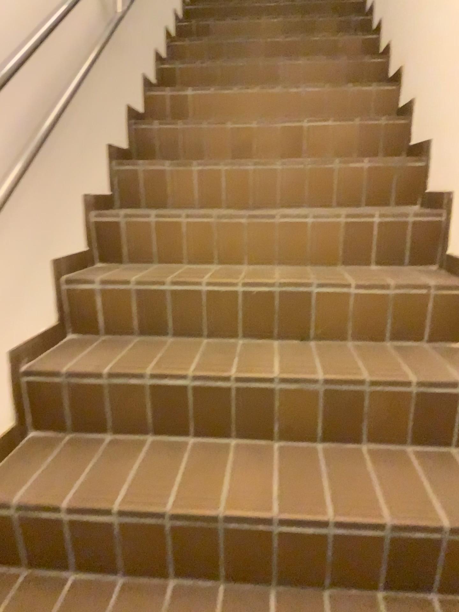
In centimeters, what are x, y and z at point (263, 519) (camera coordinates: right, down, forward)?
(7, 43, 101)

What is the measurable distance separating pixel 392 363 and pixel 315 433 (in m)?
0.26

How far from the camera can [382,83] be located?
94.6 inches

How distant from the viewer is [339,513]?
1011 millimetres

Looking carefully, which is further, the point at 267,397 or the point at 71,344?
the point at 71,344

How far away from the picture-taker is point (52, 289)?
58.2 inches

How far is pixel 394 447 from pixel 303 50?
7.48 ft

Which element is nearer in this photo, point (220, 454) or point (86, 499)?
point (86, 499)

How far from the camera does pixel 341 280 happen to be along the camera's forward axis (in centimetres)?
149

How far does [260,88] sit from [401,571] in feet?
7.09

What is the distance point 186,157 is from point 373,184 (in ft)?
2.51

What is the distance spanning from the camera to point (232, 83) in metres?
2.55

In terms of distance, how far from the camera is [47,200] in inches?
55.7

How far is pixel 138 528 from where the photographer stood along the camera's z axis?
106cm

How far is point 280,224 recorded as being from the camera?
172 cm

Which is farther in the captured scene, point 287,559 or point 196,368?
point 196,368

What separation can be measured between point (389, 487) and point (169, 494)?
0.46 metres

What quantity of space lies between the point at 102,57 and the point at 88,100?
24cm

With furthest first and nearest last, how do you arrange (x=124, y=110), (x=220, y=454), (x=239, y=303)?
(x=124, y=110) > (x=239, y=303) > (x=220, y=454)

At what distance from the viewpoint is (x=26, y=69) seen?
1.29 m

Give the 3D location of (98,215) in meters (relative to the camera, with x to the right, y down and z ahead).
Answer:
(-0.45, -0.29, 1.76)

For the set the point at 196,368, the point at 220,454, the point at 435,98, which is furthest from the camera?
the point at 435,98

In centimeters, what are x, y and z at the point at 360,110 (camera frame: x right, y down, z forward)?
(58, -83, 225)
